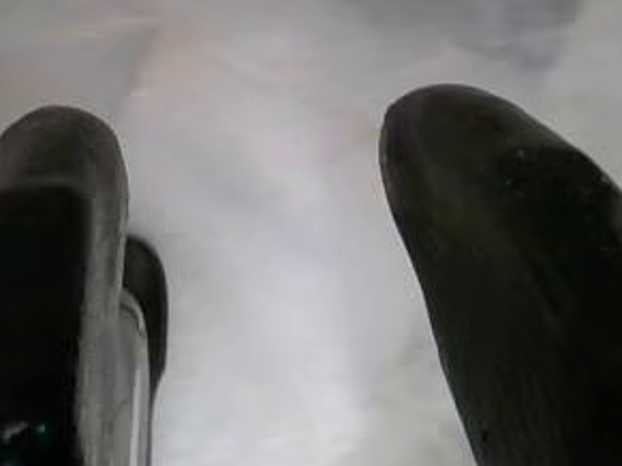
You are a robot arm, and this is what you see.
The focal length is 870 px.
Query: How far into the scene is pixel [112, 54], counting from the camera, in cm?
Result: The camera sees pixel [112, 54] at a depth of 61.4 centimetres.
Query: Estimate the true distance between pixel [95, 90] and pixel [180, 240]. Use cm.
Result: A string stretched from pixel [95, 90] to pixel [180, 240] would measure 12.7 centimetres.
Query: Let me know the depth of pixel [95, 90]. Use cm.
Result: Pixel [95, 90] has a depth from the camera of 61.4 centimetres.
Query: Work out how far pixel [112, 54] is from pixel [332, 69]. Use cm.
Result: Going straight from pixel [112, 54] to pixel [332, 69] covers 16.4 centimetres.
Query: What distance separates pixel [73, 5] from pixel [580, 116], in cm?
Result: The real-world distance between pixel [73, 5] and pixel [580, 116] is approximately 39.2 centimetres.
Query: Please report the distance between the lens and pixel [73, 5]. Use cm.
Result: The camera is separated from pixel [73, 5] by 60.7 centimetres.
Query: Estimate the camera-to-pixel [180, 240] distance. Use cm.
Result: In camera coordinates, pixel [180, 240] has a depth of 63.1 centimetres.
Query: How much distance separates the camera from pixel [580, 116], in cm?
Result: The depth of pixel [580, 116] is 68.9 centimetres.
